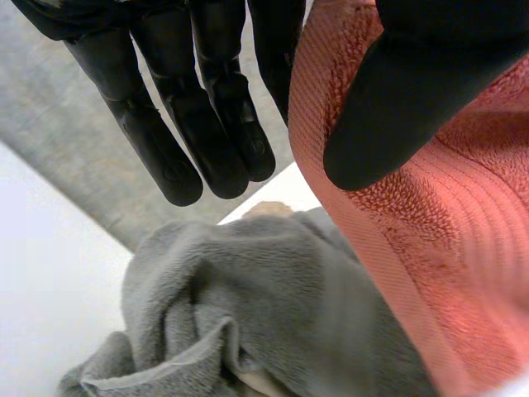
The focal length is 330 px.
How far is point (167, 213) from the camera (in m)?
0.646
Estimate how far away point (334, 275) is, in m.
0.245
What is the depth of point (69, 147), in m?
0.556
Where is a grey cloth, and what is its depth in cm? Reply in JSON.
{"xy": [273, 295], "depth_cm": 24.2}
